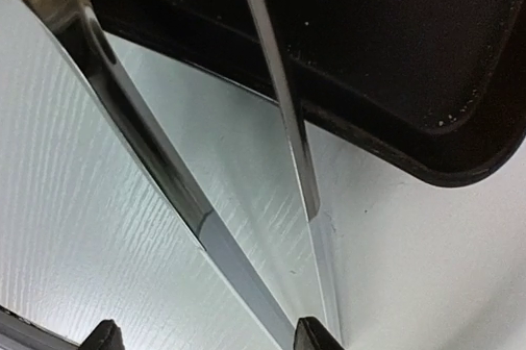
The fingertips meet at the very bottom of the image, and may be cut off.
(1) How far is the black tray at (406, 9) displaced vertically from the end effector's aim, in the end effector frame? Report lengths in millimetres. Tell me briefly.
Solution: About 87 millimetres up.
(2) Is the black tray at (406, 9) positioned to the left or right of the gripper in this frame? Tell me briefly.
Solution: Confirmed: right.
